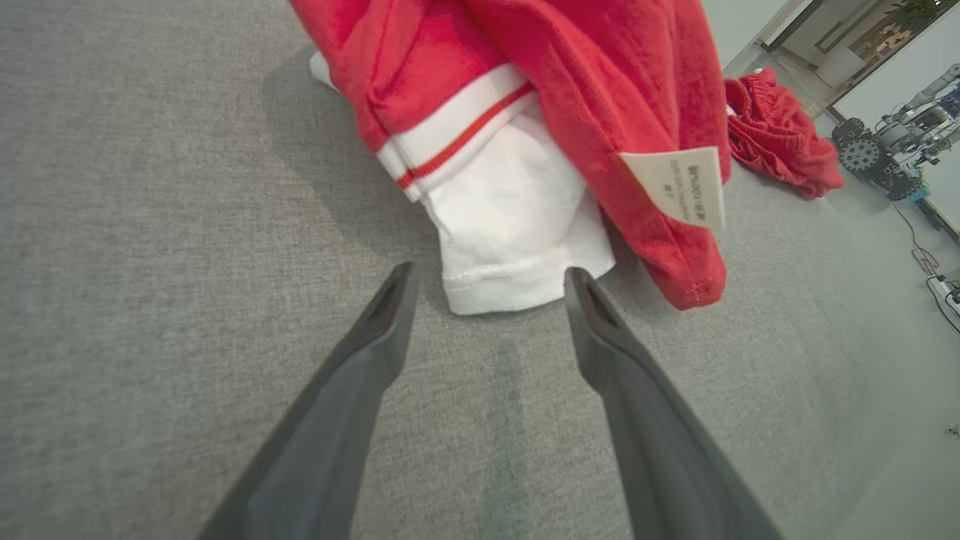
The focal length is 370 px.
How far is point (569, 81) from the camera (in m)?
0.11
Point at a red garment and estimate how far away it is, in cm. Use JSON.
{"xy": [778, 147], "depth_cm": 30.5}
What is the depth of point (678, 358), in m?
0.16
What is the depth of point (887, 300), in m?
0.33
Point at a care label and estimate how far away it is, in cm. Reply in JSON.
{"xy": [678, 175], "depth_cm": 10.2}
